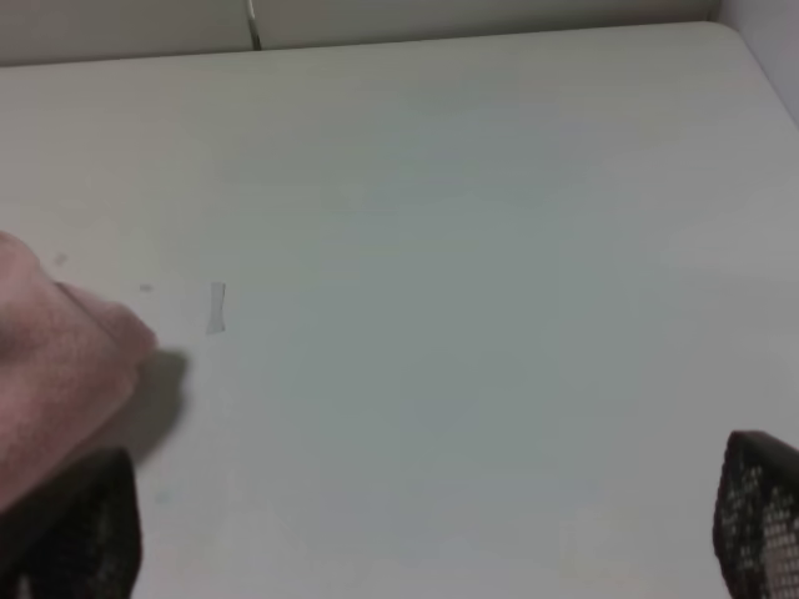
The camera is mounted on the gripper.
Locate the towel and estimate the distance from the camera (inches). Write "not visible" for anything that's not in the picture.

(49, 361), 13.6 inches

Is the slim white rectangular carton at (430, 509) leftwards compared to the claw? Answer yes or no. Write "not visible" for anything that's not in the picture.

not visible

